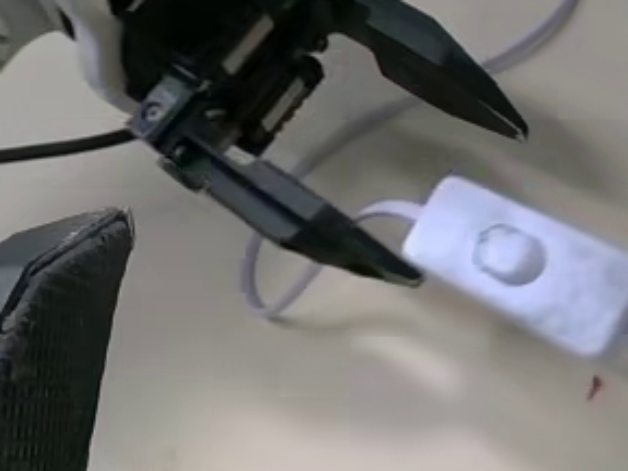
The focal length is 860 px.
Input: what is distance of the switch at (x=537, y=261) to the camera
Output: 20.5 cm
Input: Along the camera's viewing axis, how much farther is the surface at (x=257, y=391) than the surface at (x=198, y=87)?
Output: 5.6 cm
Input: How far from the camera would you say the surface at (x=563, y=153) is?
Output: 27.4 cm
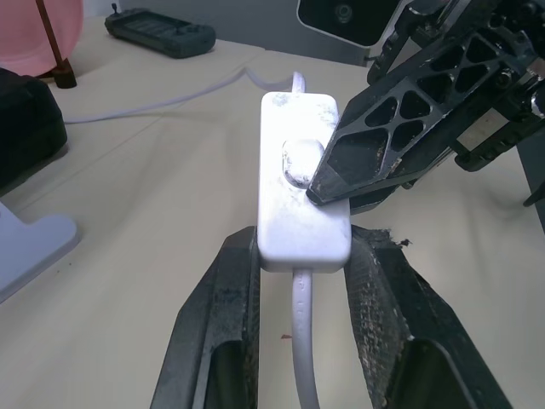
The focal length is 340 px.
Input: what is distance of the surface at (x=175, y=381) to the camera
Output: 5.5 cm
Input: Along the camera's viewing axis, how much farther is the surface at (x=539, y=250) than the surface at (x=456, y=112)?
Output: 17.3 cm
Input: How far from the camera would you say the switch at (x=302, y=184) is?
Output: 9.6 cm
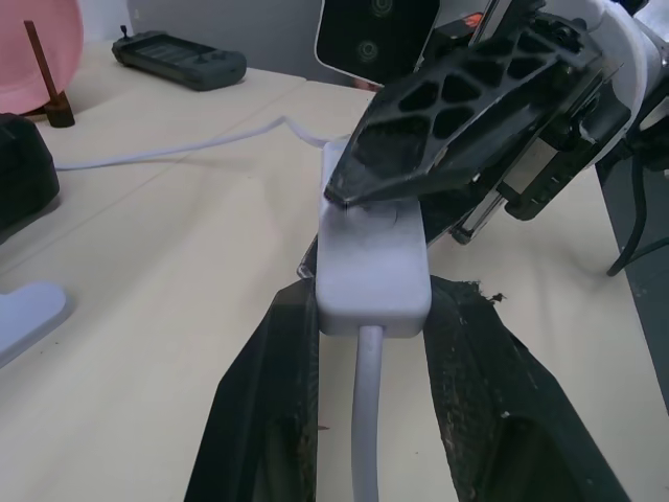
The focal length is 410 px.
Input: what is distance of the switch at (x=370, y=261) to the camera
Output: 8.7 cm
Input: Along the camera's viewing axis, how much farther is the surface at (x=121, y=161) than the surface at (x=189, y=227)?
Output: 7.3 cm
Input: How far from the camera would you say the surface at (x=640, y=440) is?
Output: 20.4 cm
